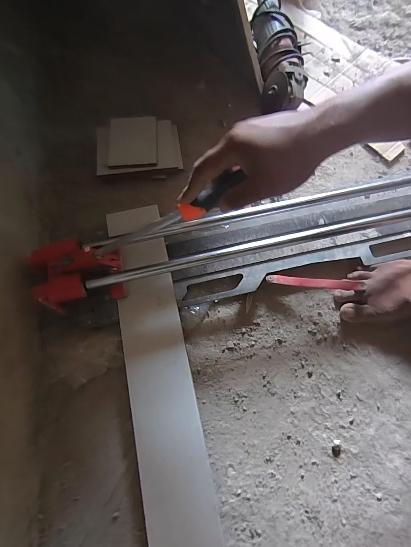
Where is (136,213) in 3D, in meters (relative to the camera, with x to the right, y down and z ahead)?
(-0.113, -0.098, 0.465)

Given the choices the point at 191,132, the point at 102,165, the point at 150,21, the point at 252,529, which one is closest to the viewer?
the point at 252,529

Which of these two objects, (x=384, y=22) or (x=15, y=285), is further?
(x=384, y=22)

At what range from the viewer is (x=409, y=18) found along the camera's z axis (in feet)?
2.239

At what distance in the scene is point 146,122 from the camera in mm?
516

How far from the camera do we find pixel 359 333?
0.439 m

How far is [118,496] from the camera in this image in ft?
1.229

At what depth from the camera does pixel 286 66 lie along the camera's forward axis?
52.8 cm

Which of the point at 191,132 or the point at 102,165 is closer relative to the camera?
the point at 102,165

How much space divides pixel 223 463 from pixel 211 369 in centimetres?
12.2

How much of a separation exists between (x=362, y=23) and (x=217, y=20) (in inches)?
13.69

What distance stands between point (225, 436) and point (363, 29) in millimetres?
925

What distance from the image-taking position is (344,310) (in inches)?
17.18

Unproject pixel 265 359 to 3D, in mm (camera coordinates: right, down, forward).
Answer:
(91, 129, 428)

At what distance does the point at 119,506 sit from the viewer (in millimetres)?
371

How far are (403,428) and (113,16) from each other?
39.26 inches

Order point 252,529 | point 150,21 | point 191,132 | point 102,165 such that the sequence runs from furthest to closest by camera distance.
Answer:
point 150,21 > point 191,132 > point 102,165 > point 252,529

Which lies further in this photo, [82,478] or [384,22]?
[384,22]

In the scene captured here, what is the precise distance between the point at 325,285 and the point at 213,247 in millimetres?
182

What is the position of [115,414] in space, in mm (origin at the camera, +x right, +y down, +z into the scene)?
(-128, 200, 404)

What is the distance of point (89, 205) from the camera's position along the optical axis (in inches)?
19.99

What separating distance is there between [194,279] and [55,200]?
29.0 cm

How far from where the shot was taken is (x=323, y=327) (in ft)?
1.454
